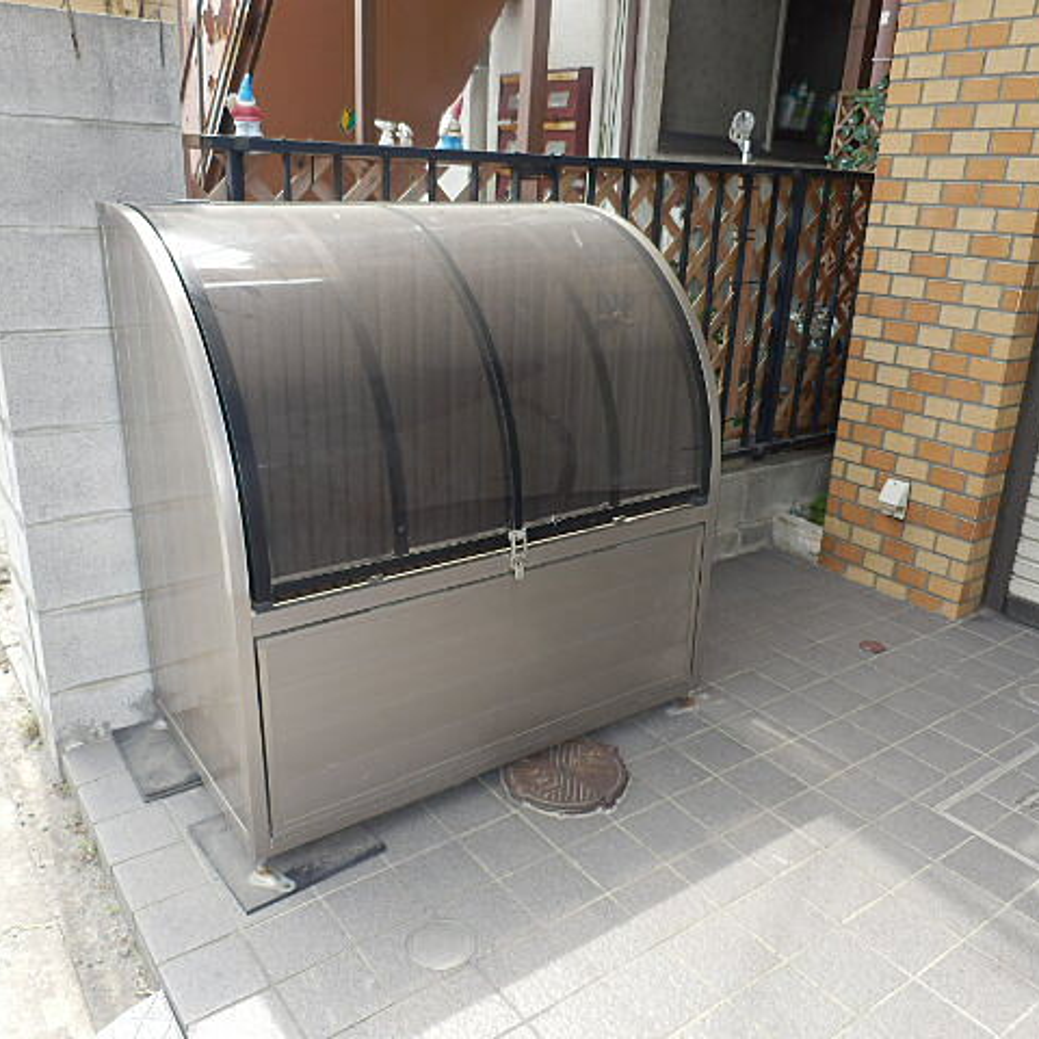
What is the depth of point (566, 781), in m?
2.170
